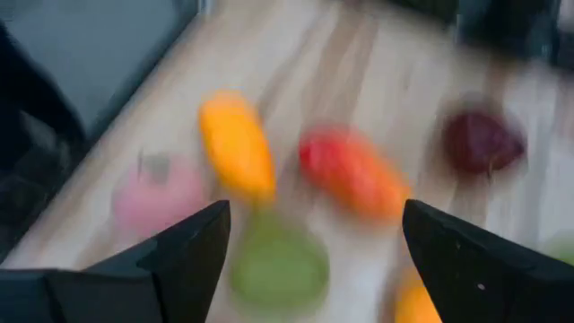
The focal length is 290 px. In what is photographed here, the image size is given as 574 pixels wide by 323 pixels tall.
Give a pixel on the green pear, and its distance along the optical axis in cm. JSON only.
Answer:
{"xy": [279, 267], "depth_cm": 27.9}

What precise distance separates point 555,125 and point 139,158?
50.0 centimetres

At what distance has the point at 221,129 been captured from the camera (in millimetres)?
283

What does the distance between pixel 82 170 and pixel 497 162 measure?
1.374 feet

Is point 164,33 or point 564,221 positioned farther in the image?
point 164,33

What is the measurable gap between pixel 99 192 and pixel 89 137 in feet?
0.226

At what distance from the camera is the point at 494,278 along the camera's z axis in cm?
6.6

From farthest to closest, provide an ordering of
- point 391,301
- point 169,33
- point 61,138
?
point 169,33
point 61,138
point 391,301

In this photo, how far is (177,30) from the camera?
39.2 centimetres

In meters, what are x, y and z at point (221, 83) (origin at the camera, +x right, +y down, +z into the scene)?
(-0.082, -0.099, 0.363)

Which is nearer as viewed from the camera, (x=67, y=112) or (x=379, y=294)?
(x=379, y=294)

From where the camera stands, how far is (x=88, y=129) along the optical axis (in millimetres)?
329

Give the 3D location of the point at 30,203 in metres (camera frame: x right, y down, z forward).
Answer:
(-0.253, 0.040, 0.284)

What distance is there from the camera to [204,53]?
382 mm

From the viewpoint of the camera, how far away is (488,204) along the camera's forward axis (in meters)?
0.312

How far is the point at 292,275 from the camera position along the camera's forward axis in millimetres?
277

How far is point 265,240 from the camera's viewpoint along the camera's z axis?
289 mm

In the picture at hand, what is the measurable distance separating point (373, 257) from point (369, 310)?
0.048 meters
